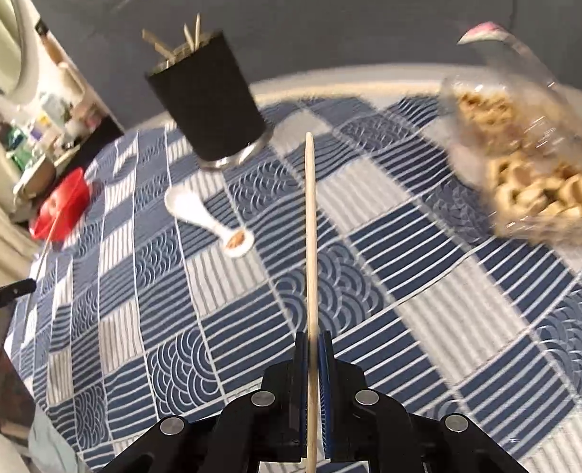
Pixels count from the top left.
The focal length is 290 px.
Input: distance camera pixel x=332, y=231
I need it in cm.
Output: 25.8
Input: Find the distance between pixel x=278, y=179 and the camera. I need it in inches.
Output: 12.8
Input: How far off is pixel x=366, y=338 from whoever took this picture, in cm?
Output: 19.3
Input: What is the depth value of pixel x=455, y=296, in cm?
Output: 18.7
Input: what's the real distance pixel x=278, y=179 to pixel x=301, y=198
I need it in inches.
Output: 1.8
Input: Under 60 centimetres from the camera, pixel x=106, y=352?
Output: Yes.
